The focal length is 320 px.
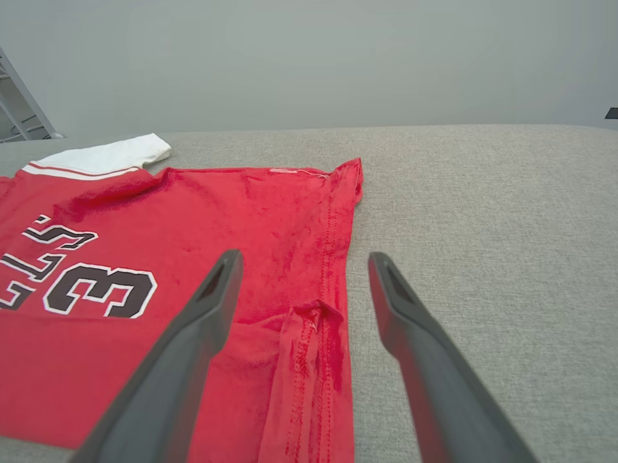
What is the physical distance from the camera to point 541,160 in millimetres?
315

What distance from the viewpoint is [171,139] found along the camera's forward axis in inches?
15.62

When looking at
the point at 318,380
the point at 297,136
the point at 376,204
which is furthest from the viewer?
the point at 297,136

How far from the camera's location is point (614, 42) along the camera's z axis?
0.454 meters

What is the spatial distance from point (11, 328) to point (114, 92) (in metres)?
0.591

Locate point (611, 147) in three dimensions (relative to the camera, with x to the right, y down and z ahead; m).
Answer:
(0.319, -0.089, 0.335)

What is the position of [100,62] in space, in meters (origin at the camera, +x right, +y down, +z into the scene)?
(-0.407, -0.331, 0.585)

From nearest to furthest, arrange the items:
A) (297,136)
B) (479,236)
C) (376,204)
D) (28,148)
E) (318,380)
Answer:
(318,380) → (479,236) → (376,204) → (297,136) → (28,148)

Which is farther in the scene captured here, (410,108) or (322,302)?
(410,108)

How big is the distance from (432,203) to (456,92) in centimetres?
36.9

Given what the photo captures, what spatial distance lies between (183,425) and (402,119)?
2.000 ft

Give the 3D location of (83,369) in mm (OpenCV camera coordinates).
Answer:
(-140, 86, 186)

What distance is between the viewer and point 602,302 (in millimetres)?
202

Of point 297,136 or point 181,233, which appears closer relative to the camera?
point 181,233

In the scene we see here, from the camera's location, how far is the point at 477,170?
30.6cm

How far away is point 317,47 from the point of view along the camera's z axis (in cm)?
51.6

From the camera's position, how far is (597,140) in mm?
348

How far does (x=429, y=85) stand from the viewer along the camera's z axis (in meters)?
0.536

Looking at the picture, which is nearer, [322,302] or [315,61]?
[322,302]

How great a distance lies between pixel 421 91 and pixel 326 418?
542 millimetres

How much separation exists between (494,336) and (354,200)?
0.131 meters

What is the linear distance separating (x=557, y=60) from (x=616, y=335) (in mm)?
480

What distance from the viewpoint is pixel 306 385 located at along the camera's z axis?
0.163 meters
